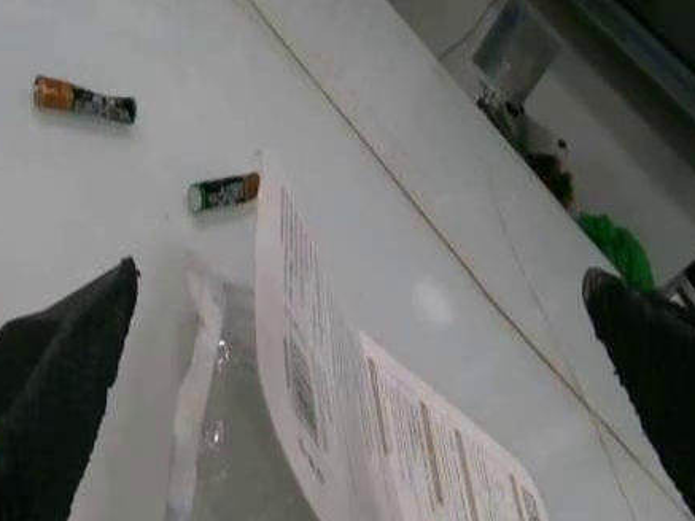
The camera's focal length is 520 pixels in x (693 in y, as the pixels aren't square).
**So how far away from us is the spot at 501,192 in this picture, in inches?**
19.3 in

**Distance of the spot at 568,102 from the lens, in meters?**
2.089 m

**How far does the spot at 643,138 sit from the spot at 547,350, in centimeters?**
192.1 cm

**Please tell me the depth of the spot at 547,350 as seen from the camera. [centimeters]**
34.0 cm

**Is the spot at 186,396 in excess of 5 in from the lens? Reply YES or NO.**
YES

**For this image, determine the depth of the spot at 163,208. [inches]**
7.8 in

